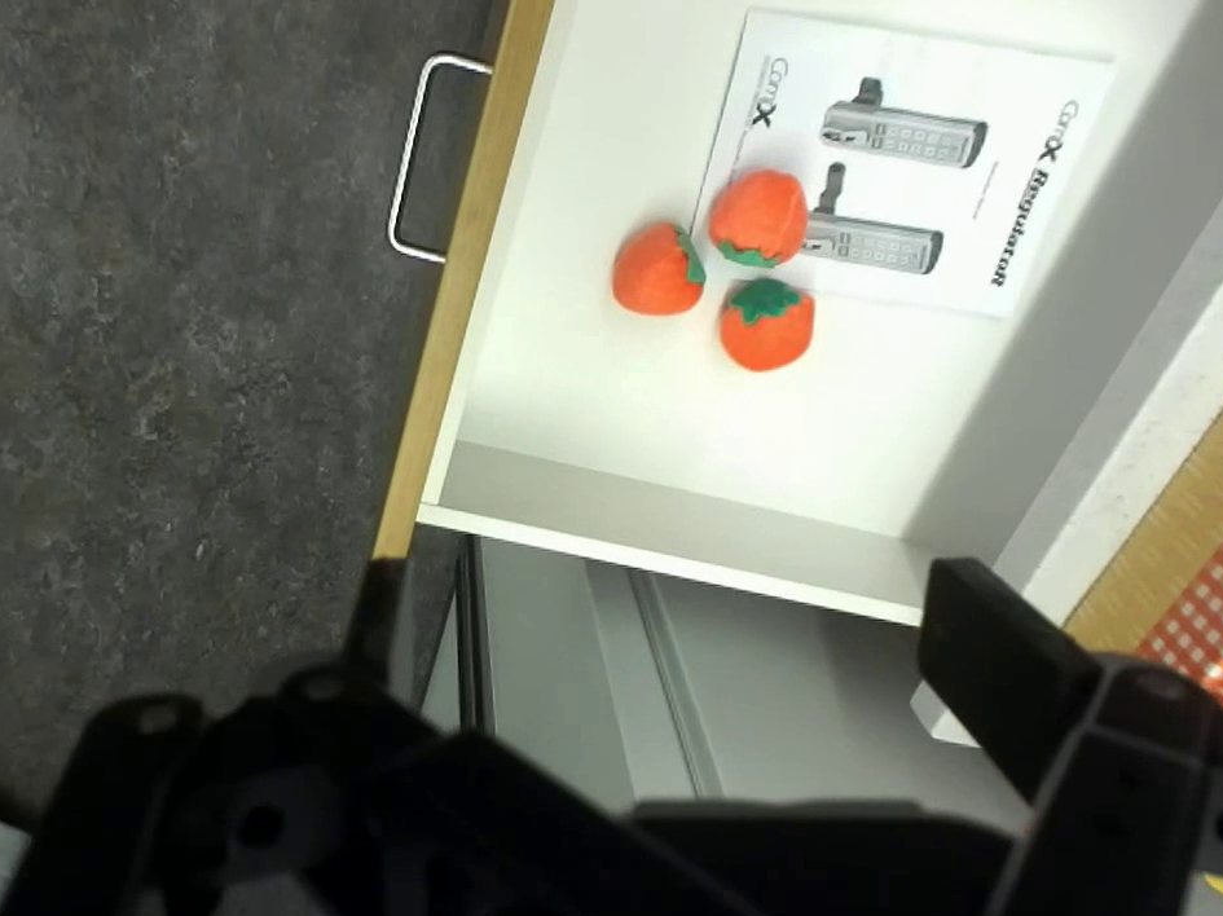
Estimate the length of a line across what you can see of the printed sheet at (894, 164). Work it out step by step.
True size: about 21.0 cm
Edge pixels: (714, 137), (1060, 189)
Size in pixels = sqrt((1060 - 714)^2 + (189 - 137)^2) = 350 px
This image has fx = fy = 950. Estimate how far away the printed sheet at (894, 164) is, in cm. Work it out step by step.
Distance = focal length * true size / size in pixels = 950 * 21.0 / 350 = 57.0 cm
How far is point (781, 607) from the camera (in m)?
0.753
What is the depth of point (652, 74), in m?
0.530
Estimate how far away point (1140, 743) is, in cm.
9.7
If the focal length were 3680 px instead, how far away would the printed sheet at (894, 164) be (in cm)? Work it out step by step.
Distance = focal length * true size / size in pixels = 3680 * 21.0 / 350 = 220.8 cm
